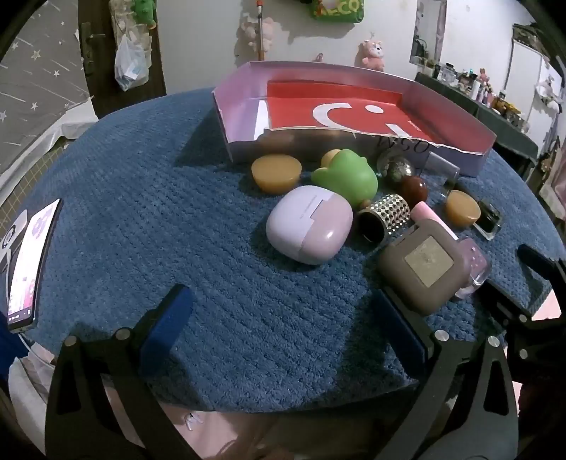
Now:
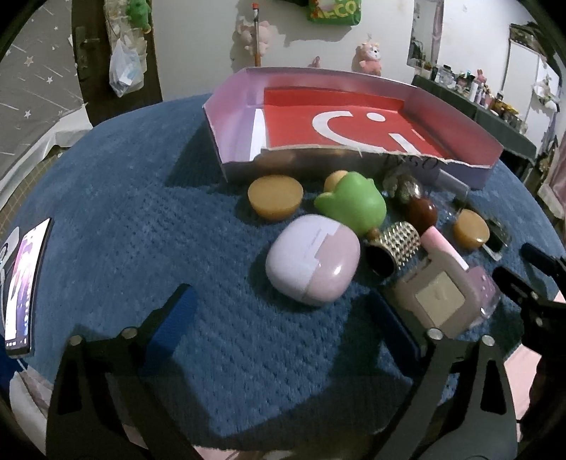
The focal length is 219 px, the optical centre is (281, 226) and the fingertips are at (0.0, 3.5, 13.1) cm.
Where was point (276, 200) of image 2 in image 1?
[277, 173]
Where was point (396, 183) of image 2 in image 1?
[387, 163]
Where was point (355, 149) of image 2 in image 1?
[350, 131]
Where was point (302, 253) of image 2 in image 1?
[298, 216]
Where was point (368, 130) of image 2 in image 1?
[366, 120]
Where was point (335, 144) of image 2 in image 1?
[332, 128]
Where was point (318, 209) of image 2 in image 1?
[315, 182]
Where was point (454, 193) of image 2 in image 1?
[446, 176]
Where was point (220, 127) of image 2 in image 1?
[227, 111]
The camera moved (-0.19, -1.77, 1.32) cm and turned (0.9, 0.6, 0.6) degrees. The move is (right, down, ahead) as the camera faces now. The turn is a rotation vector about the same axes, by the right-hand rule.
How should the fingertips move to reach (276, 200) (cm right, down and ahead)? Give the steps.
Match in image 1: (277, 173)
Lens distortion: small
Without the rotation = (277, 173) rotated by (-0.9, -0.6, -0.6) degrees = (274, 177)
Parallax in y = 177 - 200 = -23 px
Pixels from centre = 177 - 226 = -49 px
Depth = (focal length * move down - pixels from centre * move ahead) / parallax = (219 * (-1.77) - (-49) * 1.32) / (-23) = (-387.63 - (-64.68)) / (-23) = -322.95 / (-23) = 14.0 cm
Right of the camera = (x - centre x) * depth / focal length = (276 - 281) * 14.0 / 219 = -0.3 cm
Down from the camera = (y - centre y) * depth / focal length = (200 - 226) * 14.0 / 219 = -1.7 cm
Offset = (right, down, depth) - fingertips = (-0.3, -1.7, 14.0) - (0.0, 3.5, 13.1) = (-0.3, -5.2, 0.9) cm
Between the fingers? no
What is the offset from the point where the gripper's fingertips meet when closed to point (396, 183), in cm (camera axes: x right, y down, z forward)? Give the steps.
Match in image 1: (387, 163)
Lens distortion: too large to triangulate
Estimated depth ~ 15.2 cm
Right of the camera ~ 9.0 cm
Down from the camera ~ -3.3 cm
Offset = (right, down, depth) - fingertips = (9.0, -3.3, 15.2) - (0.0, 3.5, 13.1) = (9.0, -6.8, 2.1) cm
Between the fingers? no
